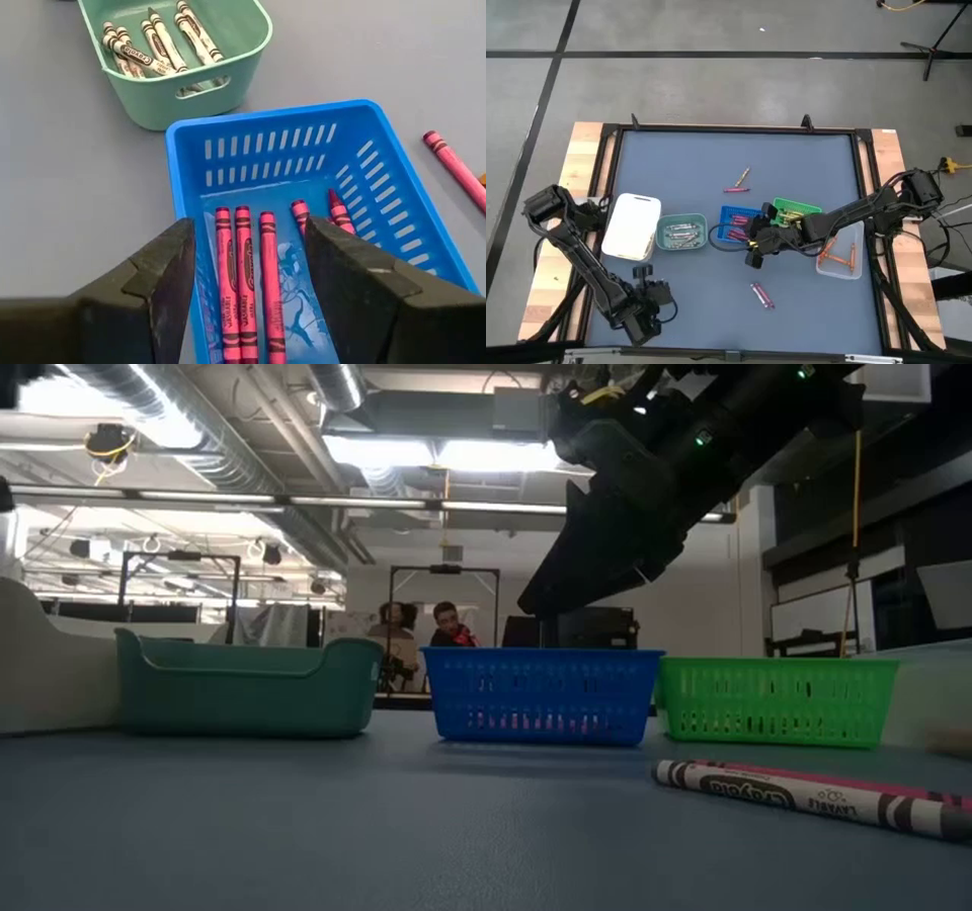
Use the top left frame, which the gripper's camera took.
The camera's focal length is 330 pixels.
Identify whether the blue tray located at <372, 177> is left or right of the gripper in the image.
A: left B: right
B
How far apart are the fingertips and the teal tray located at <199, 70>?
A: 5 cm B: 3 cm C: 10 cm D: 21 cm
C
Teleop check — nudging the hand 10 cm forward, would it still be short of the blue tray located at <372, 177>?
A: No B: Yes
A
